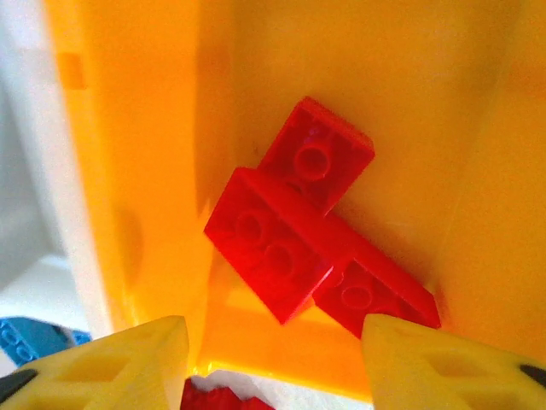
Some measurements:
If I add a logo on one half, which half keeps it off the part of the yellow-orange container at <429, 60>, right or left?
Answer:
left
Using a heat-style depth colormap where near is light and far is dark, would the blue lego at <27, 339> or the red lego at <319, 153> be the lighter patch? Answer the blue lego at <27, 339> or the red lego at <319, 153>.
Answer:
the red lego
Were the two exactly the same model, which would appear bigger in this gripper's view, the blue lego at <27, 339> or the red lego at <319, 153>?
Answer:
the red lego
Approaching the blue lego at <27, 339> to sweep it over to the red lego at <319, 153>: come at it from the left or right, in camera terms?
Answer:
left
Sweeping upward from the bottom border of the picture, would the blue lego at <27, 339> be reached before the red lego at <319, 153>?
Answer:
yes
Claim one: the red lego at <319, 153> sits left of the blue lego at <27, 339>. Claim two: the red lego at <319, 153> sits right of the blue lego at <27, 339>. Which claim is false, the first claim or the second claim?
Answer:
the first claim
